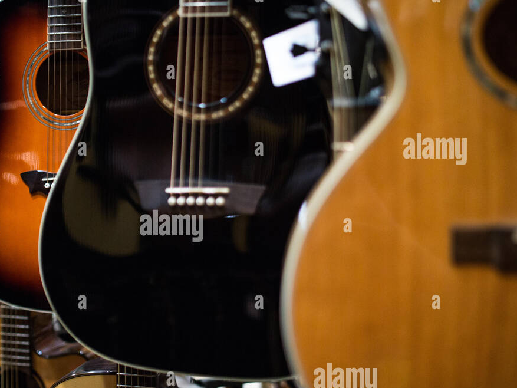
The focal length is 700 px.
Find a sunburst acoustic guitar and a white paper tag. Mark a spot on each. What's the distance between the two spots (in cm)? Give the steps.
Sunburst acoustic guitar: pixel (20, 135), depth ≈ 101.2 cm
White paper tag: pixel (293, 53), depth ≈ 85.7 cm
Offset across the image ≈ 37.3 cm
Depth offset = 101.2 − 85.7 = 15.5 cm
Straight-line distance = √(offset across the image² + depth offset²) = √(37.3² + 15.5²) = 40.4 cm
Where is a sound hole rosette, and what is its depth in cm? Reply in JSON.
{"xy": [210, 111], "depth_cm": 87.3}
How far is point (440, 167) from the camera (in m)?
0.71
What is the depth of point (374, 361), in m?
0.72
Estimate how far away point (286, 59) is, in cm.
85.7
